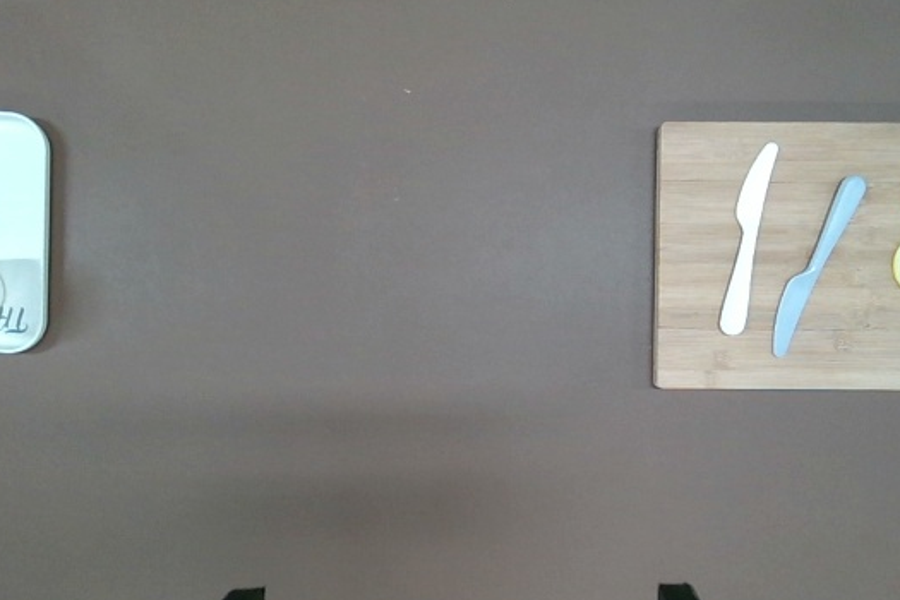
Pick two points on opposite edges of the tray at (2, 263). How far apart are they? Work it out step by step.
True size ≈ 22.1 cm
Endpoints: (2, 112), (2, 354)
Apparent size = 354 − 112 = 242 px
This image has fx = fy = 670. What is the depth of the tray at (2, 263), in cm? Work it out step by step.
Depth = focal length × true size / apparent size = 670 × 22.1 / 242 = 61.2 cm
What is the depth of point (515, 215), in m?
0.61
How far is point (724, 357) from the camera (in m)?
0.60
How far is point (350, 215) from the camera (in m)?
0.61
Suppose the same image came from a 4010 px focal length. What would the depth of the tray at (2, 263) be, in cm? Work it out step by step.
Depth = focal length × true size / apparent size = 4010 × 22.1 / 242 = 366.2 cm
